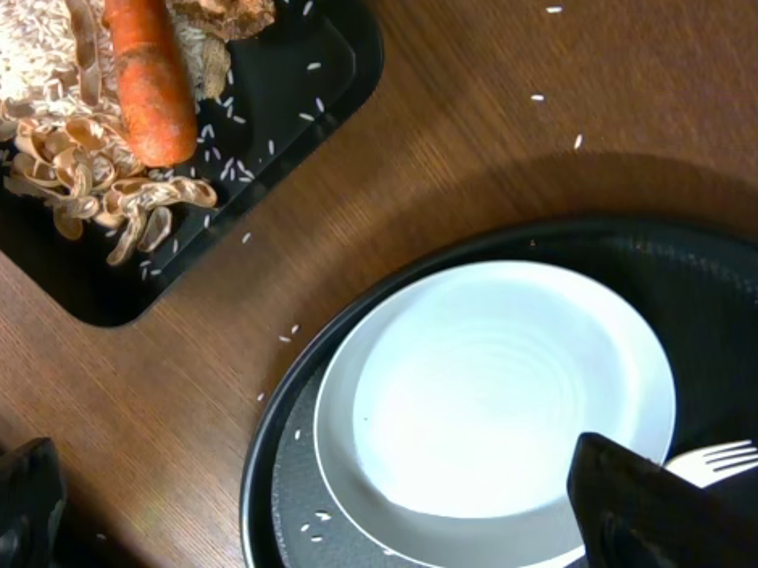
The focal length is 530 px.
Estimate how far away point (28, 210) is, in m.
0.269
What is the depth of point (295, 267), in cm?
27.7
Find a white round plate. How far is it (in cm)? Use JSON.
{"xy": [497, 389], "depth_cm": 28.7}
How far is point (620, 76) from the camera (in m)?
0.245
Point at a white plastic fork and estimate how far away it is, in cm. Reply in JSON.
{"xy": [715, 460], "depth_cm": 29.2}
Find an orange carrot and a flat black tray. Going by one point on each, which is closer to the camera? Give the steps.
Orange carrot: pixel (147, 76), depth ≈ 21.7 cm
Flat black tray: pixel (286, 99), depth ≈ 25.1 cm
Comparison: 21.7 < 25.1
Closer to the camera: orange carrot
